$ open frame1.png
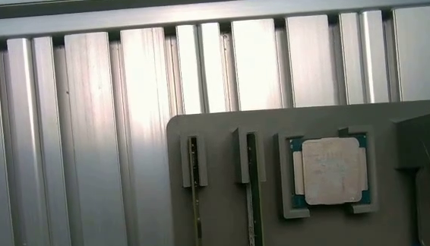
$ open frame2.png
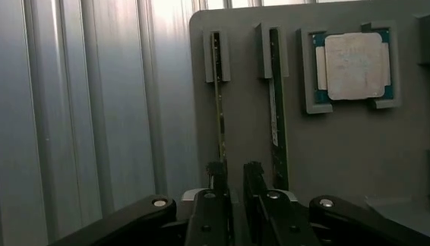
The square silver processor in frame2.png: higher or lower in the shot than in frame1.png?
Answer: Higher
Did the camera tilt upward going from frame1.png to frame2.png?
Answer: No
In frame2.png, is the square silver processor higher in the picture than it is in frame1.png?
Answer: Yes
